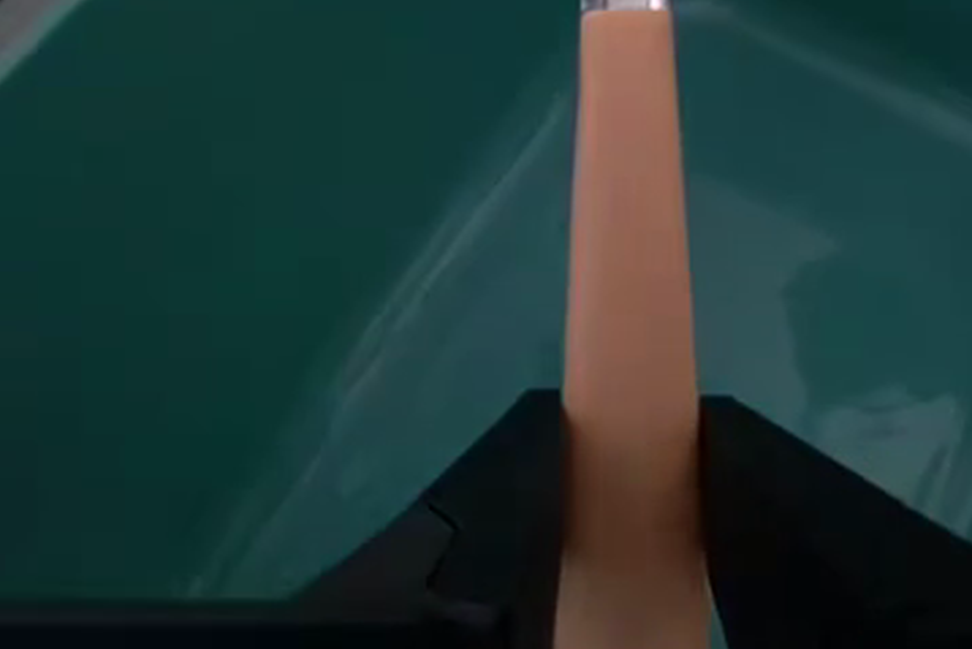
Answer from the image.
- If something struck the teal bin at [99, 338] on its right as seen in the photo, would the teal bin at [99, 338] move toward the middle or the edge of the frame?
- the edge
- If the camera pans right, will the teal bin at [99, 338] drift toward the middle of the frame?
- no
